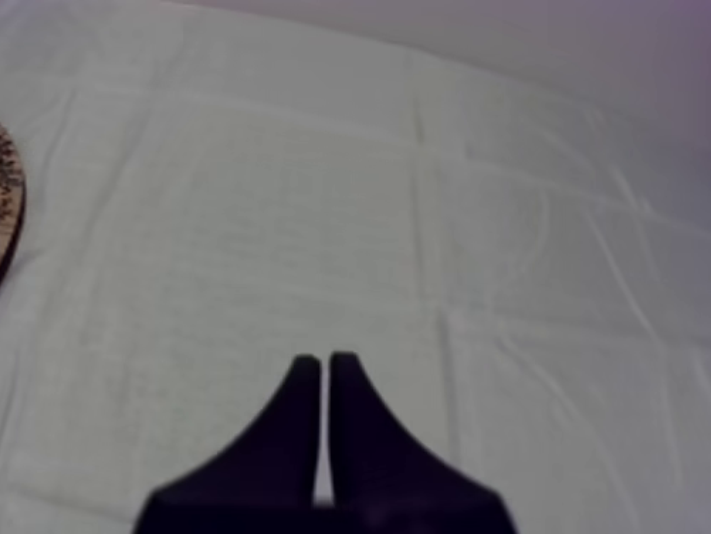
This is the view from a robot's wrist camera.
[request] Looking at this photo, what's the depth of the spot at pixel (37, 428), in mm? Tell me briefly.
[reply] The camera is separated from the spot at pixel (37, 428) by 238 mm.
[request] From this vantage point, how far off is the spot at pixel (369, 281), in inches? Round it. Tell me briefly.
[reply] Relative to the camera, the spot at pixel (369, 281) sits at a depth of 14 in.
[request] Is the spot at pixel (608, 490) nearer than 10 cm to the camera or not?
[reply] no
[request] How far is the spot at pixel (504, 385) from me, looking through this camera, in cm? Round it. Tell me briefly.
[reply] In this image, the depth of the spot at pixel (504, 385) is roughly 33 cm.
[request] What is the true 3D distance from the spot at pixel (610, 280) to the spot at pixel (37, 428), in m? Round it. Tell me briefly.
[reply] distance from the spot at pixel (610, 280) to the spot at pixel (37, 428) is roughly 0.42 m
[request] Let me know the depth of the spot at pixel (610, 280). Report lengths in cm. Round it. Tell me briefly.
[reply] The spot at pixel (610, 280) appears at a camera distance of 42 cm.
